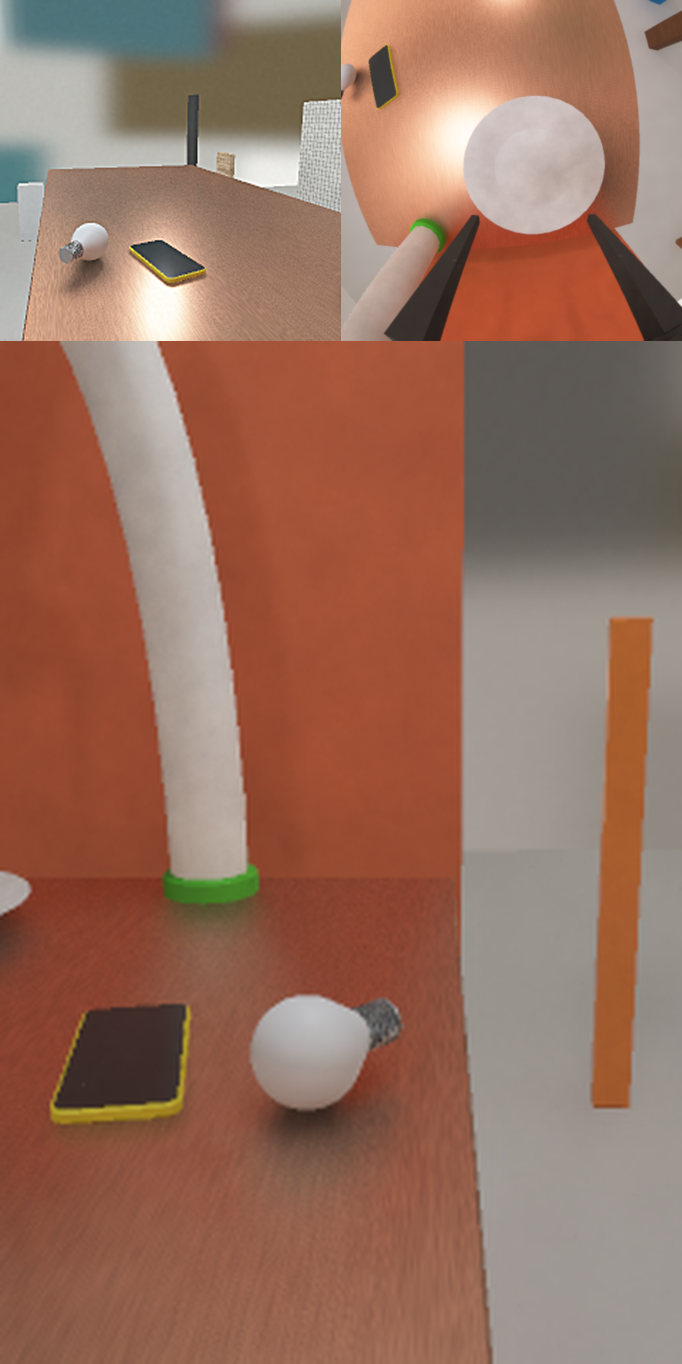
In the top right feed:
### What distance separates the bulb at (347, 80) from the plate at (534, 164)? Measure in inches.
18.5 in

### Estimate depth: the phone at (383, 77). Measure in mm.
271 mm

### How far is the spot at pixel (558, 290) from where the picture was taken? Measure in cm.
31.2 cm

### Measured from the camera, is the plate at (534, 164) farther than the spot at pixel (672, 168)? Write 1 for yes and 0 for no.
0

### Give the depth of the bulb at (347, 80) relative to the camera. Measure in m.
0.244 m

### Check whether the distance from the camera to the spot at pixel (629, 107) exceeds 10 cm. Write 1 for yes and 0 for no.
1

